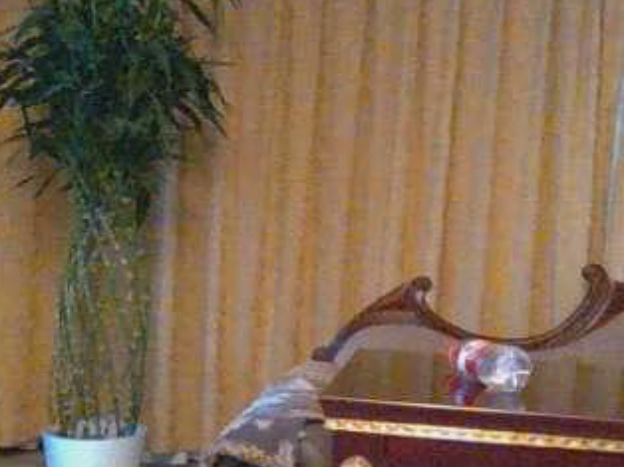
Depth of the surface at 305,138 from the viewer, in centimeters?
311.3
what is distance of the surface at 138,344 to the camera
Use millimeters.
2600
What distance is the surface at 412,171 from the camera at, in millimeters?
3050
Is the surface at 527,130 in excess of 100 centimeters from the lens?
Yes.
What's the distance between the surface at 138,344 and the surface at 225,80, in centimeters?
113.1
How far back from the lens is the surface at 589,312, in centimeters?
245.3
